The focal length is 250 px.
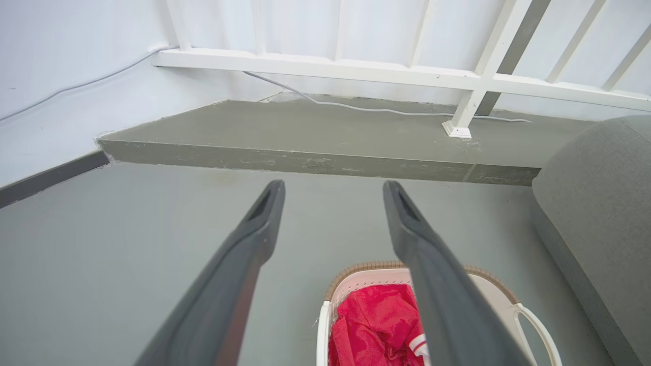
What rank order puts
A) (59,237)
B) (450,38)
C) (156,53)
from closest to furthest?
(59,237)
(156,53)
(450,38)

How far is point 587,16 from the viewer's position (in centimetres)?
55.9

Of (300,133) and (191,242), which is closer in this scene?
(191,242)

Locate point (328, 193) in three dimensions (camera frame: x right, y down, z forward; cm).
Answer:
(1.0, 5.0, 65.4)

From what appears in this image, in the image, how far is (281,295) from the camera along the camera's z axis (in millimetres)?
467

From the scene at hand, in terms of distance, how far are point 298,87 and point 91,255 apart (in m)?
0.76

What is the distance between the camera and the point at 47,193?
1.927 ft

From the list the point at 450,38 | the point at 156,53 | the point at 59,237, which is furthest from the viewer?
the point at 450,38

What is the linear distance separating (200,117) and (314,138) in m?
0.35

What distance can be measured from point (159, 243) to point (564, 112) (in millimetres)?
1412

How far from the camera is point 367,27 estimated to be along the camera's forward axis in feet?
2.02

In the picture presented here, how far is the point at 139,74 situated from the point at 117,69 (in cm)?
4.7

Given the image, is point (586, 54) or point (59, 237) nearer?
point (59, 237)

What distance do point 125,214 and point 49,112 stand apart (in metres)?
0.29

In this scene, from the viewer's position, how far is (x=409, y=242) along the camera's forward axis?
0.08 meters

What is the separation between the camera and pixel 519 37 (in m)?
0.75

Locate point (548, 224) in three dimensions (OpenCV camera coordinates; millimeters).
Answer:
(477, 108, 515)

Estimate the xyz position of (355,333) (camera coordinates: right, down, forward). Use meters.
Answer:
(0.044, 0.228, 0.349)

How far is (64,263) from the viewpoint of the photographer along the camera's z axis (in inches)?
18.57

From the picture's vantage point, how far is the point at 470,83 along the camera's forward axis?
25.64 inches

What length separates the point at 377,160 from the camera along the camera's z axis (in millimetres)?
669

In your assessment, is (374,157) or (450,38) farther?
(450,38)

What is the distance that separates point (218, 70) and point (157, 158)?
1.028 feet
